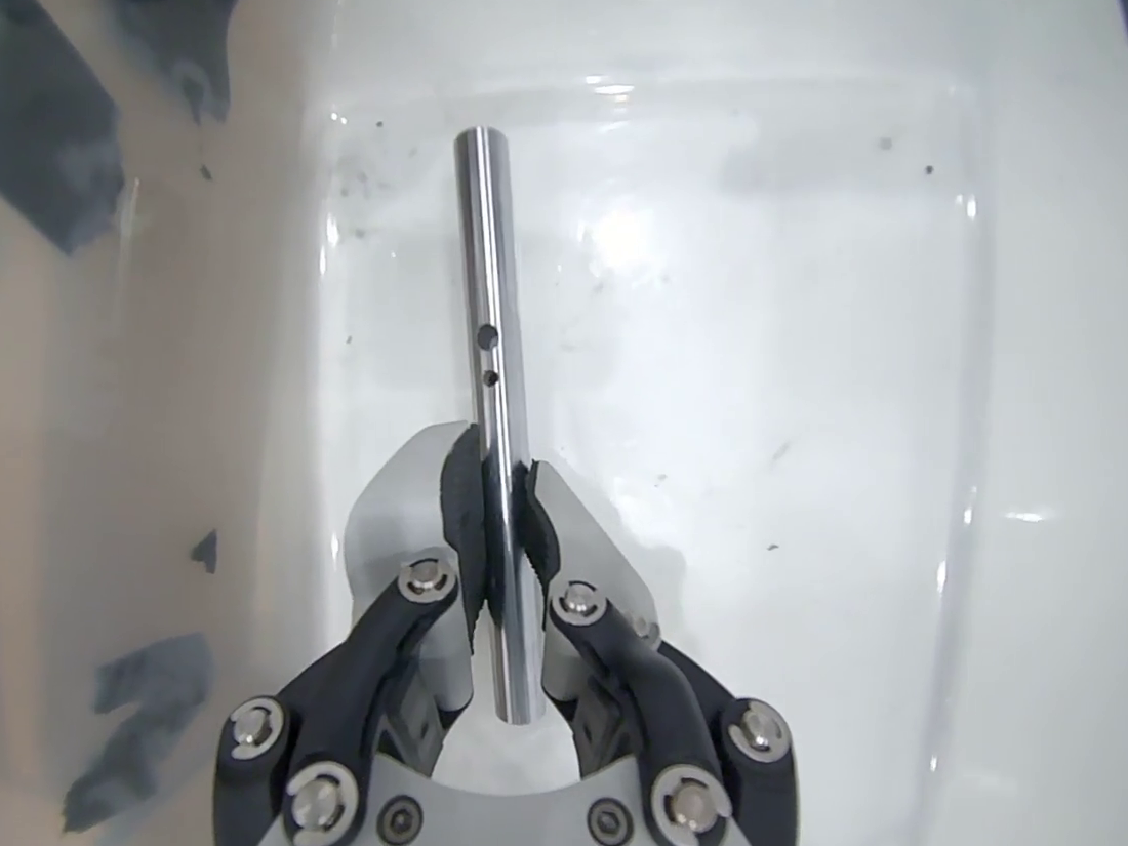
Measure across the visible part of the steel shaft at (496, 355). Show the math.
Actual span ≈ 15.3 cm
Opposite edges: (480, 126), (523, 723)
Span in the image = √((523 - 480)² + (723 - 126)²) = 599 px
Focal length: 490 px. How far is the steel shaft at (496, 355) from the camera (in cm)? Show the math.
Depth = focal length × actual span / span in the image = 490 × 15.3 / 599 = 12.5 cm
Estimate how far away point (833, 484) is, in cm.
12.5
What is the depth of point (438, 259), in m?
0.134
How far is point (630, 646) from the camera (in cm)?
8.0
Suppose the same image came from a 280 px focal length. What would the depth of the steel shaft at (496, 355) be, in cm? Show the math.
Depth = focal length × actual span / span in the image = 280 × 15.3 / 599 = 7.2 cm
